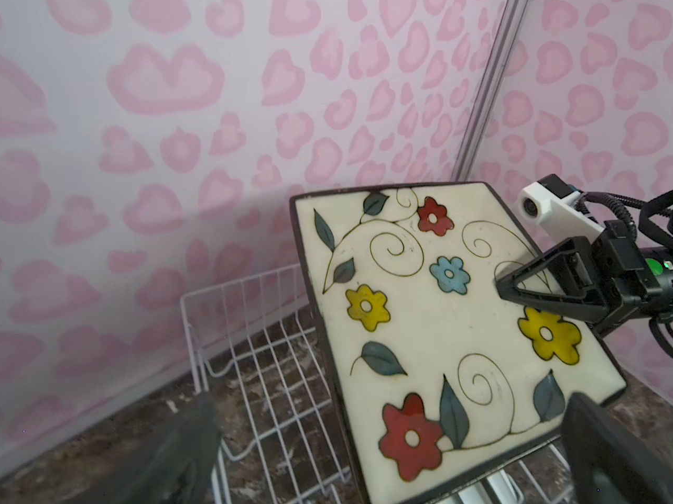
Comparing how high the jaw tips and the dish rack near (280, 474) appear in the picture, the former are higher.
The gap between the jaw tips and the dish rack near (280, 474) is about 0.433 m.
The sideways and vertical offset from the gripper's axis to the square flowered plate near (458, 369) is 0.047 m to the right and 0.110 m down.
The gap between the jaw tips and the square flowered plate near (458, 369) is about 0.160 m.
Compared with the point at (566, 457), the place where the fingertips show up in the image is higher.
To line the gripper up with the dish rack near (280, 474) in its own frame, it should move 0.131 m to the left and 0.370 m down.
